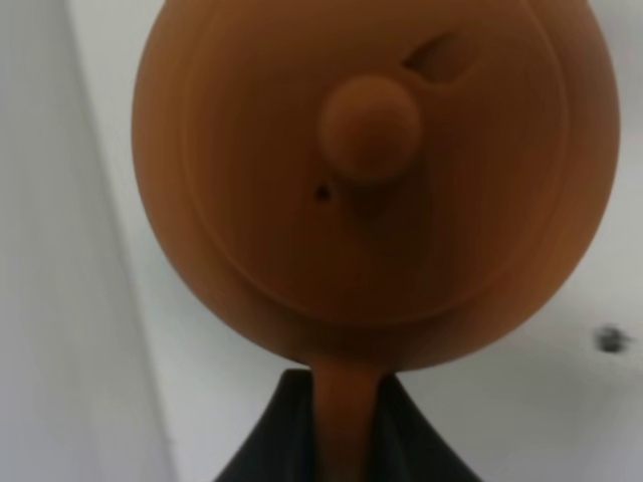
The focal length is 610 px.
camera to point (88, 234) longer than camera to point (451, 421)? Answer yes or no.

yes

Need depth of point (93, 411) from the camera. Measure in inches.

Roughly 11.6 inches.

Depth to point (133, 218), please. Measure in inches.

About 10.6 inches from the camera.

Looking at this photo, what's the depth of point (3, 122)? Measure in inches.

I'd say 10.9 inches.

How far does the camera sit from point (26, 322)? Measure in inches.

Point (26, 322) sits about 10.9 inches away.

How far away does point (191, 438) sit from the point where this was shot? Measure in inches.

The camera is 10.8 inches from point (191, 438).

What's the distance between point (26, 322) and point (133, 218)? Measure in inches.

Around 2.7 inches.

